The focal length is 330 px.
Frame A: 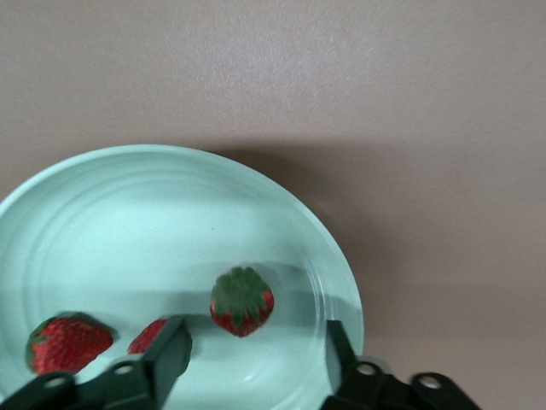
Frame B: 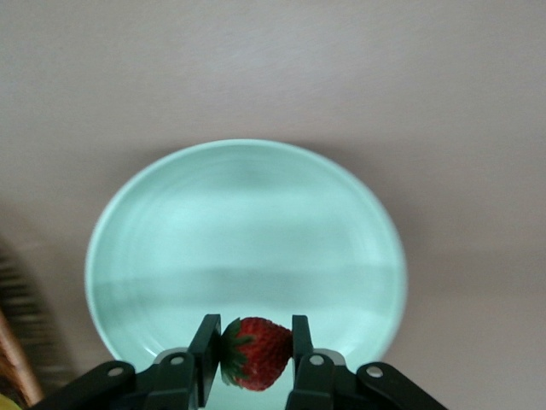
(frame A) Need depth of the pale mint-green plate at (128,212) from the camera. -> 17.0 cm from the camera.
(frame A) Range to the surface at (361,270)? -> That's 18.4 cm.
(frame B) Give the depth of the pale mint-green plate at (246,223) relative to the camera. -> It's roughly 21.6 cm from the lens.
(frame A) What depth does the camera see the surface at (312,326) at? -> That's 18.5 cm.
